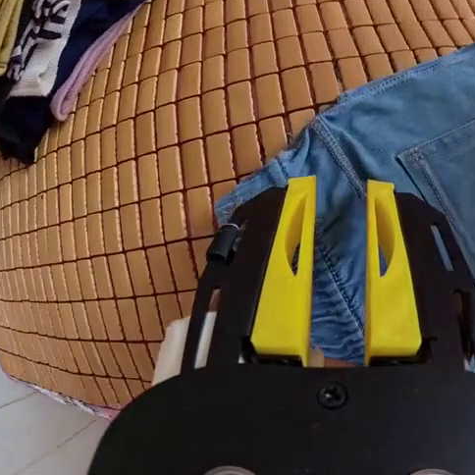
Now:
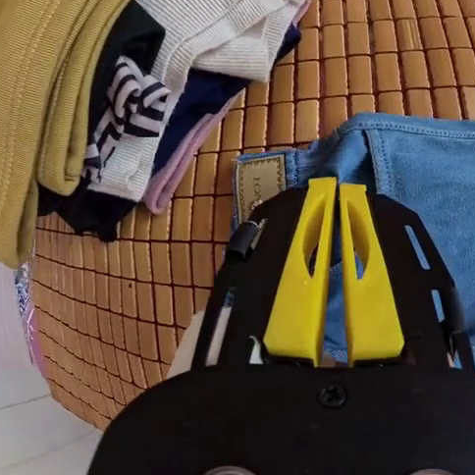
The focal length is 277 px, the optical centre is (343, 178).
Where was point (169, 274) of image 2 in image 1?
[69, 174]
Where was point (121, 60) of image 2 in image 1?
out of view
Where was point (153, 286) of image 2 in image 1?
[57, 191]
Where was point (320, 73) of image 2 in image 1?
out of view
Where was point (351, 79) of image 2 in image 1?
out of view
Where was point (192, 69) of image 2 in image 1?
out of view
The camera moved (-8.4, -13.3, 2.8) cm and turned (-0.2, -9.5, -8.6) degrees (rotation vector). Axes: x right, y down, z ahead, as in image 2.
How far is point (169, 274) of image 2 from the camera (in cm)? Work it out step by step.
In image 1: (69, 174)
Lens distortion: too large to triangulate
Estimated depth: about 21.9 cm
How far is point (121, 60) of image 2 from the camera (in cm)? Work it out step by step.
In image 1: out of view, so can't triangulate
Estimated depth: about 11.4 cm
